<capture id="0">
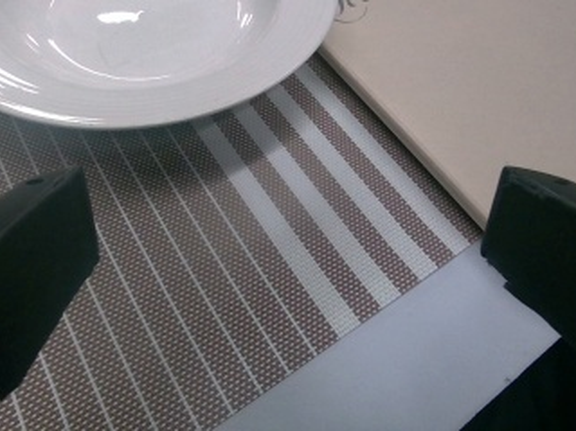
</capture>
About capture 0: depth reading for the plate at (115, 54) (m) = 0.20
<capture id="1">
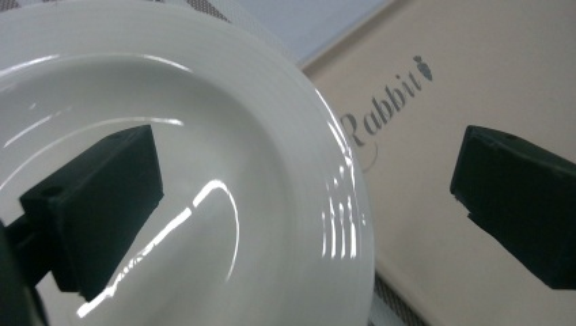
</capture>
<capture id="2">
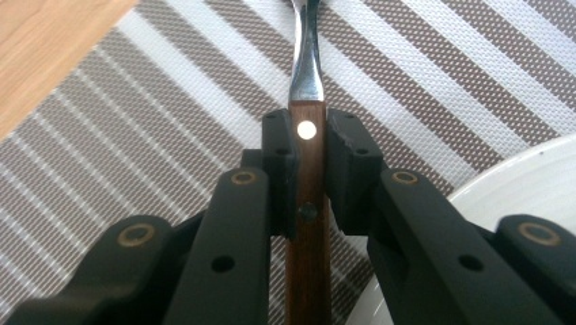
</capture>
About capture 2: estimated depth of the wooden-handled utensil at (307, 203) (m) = 0.10
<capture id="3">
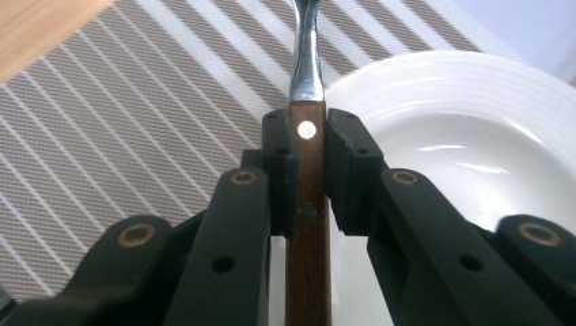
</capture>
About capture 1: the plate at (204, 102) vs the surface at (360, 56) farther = surface at (360, 56)
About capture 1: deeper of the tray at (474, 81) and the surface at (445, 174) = tray at (474, 81)
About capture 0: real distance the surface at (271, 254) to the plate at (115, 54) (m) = 0.14
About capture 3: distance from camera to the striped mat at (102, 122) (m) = 0.17
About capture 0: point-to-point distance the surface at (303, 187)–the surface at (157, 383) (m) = 0.11
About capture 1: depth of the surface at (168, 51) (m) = 0.14
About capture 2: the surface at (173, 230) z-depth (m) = 0.07
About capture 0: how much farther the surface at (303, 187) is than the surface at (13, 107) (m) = 0.04
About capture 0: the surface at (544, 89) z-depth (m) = 0.24
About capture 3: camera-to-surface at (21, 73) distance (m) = 0.17
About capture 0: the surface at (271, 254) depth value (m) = 0.17
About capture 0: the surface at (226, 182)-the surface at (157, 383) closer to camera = surface at (157, 383)
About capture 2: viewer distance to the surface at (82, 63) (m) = 0.13
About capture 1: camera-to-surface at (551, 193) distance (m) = 0.06
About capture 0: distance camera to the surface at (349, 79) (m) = 0.22
